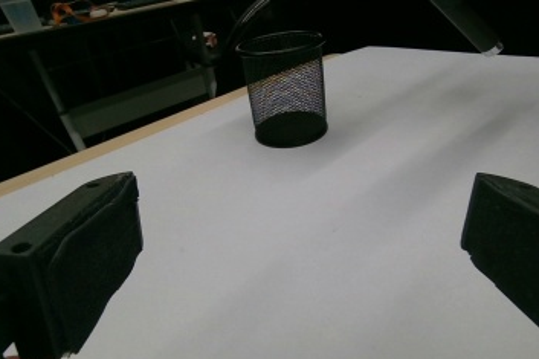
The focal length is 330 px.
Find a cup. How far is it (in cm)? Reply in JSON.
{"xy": [281, 55], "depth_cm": 29.7}
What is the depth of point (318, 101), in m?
0.336
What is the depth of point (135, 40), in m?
1.879
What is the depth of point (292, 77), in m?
0.310
